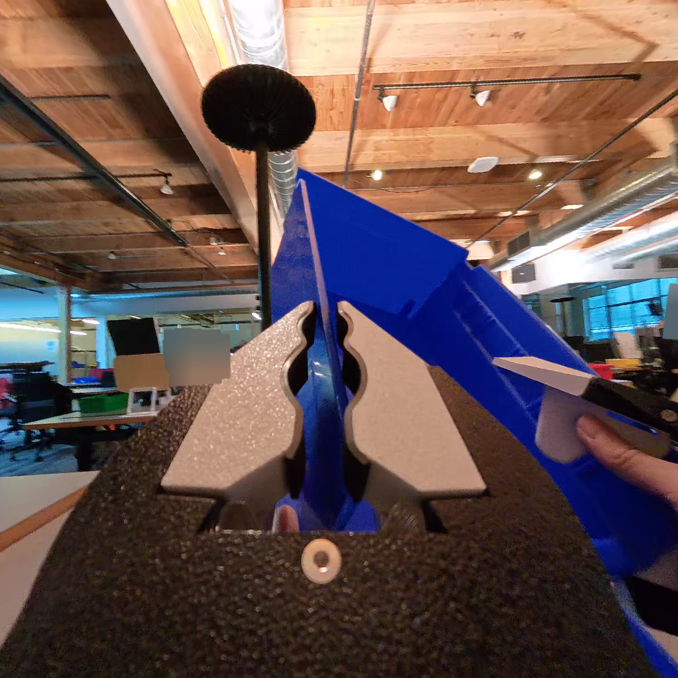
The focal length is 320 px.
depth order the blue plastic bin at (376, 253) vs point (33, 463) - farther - Point (33, 463)
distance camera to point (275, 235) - 4.6 m
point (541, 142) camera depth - 3.6 m
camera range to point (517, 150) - 3.6 m
